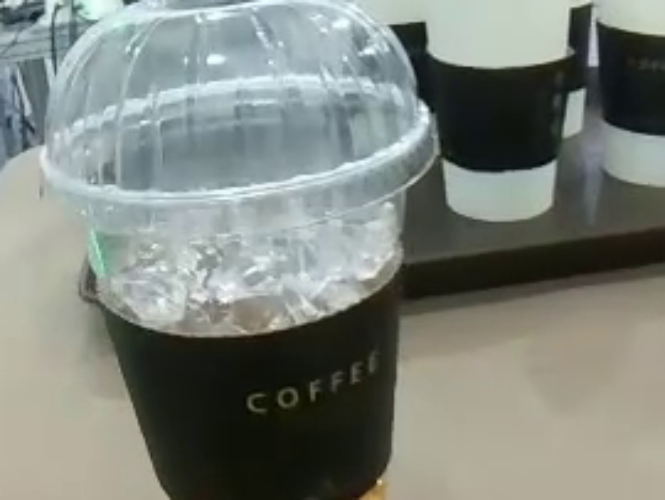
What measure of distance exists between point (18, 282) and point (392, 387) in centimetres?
32.6

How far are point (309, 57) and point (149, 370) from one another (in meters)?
0.079

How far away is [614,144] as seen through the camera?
52.4 cm

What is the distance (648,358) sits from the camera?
364 millimetres

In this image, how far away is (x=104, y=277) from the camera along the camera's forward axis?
0.197 metres

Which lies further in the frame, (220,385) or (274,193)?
(220,385)

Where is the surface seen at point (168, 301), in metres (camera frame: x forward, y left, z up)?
(0.188, 0.035, -0.011)

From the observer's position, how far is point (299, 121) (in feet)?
0.611

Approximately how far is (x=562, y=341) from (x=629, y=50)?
7.73 inches

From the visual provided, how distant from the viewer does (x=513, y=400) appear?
0.347 meters

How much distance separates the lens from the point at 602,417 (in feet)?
1.087

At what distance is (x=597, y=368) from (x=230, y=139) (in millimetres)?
235

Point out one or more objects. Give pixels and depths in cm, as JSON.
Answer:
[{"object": "cup", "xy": [254, 314], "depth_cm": 18.9}]

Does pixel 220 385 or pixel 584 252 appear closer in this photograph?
pixel 220 385

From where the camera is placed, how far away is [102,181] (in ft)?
0.583

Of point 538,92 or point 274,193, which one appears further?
point 538,92

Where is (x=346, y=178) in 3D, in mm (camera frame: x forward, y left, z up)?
(176, -3, 14)

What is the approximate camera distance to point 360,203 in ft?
0.583
